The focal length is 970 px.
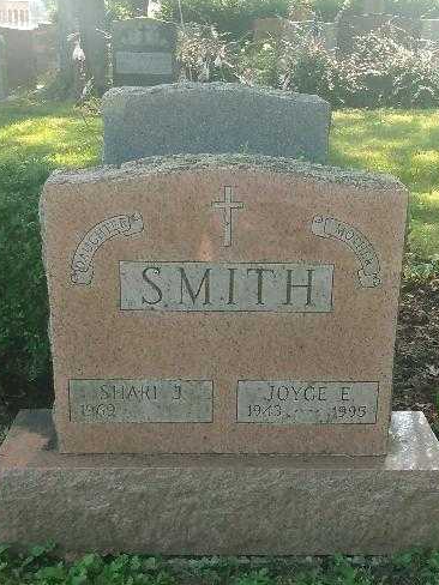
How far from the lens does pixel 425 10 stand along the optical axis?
2822 centimetres

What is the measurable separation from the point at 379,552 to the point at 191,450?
874 mm

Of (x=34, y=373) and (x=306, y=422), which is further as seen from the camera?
(x=34, y=373)

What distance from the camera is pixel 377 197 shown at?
361 cm

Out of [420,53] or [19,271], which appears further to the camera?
[420,53]

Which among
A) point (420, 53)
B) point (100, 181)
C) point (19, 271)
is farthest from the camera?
point (420, 53)

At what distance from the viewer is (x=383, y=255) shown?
12.1 ft

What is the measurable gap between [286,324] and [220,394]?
1.26ft

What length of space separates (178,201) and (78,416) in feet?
3.09

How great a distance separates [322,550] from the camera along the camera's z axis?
3.86 m

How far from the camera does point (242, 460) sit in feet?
12.6

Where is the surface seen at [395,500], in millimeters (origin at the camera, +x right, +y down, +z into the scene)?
(700, 827, 3790)

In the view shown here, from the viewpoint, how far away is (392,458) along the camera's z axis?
385 cm

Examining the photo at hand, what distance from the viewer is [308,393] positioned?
3.83 meters

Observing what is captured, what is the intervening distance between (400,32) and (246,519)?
15604mm

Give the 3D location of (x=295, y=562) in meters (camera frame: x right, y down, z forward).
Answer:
(0.31, 1.09, 3.82)

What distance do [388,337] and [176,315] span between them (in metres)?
0.83

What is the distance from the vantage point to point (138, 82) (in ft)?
52.3

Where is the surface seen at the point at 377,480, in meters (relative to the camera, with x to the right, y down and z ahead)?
(0.62, 0.74, 3.77)

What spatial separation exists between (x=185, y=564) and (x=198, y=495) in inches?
11.2

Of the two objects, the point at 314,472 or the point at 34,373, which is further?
the point at 34,373

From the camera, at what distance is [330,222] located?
364 centimetres

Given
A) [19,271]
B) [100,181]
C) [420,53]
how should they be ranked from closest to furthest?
[100,181], [19,271], [420,53]
